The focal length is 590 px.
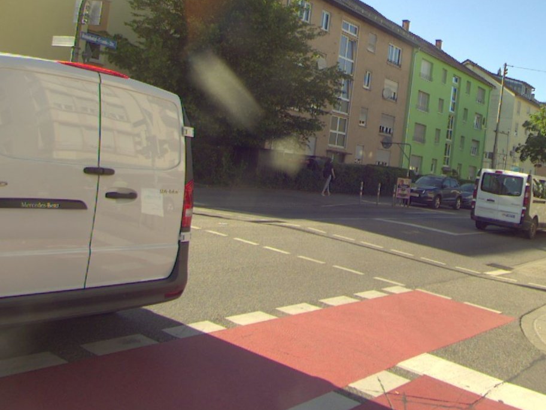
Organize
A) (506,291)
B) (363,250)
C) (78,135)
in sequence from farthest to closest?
(363,250), (506,291), (78,135)

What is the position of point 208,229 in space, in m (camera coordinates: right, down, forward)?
(-0.47, 0.17, 4.59)

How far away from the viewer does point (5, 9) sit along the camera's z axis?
2384 cm

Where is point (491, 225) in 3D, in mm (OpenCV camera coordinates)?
(6940, 660, 18062)

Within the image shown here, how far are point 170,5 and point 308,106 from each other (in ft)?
23.1

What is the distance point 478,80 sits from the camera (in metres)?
58.7

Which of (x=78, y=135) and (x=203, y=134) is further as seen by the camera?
(x=203, y=134)

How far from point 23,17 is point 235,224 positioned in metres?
16.6

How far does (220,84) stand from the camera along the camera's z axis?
21008 mm

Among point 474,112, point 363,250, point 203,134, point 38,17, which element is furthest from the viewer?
point 474,112

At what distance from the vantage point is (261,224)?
13186 mm

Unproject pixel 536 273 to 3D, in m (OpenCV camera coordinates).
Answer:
(5.34, 1.35, 11.48)

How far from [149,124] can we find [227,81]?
17.2 m

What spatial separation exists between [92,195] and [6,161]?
0.52 meters

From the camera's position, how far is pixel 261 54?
22204 mm

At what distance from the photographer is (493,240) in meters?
16.0

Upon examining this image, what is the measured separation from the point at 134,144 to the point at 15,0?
23231mm

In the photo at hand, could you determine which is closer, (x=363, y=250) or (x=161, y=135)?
(x=161, y=135)

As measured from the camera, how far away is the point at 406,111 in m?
48.4

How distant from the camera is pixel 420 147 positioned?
50958 millimetres

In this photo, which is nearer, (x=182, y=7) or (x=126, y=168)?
(x=126, y=168)

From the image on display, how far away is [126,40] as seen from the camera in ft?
88.2

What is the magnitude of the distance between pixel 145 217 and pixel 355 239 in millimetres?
8841
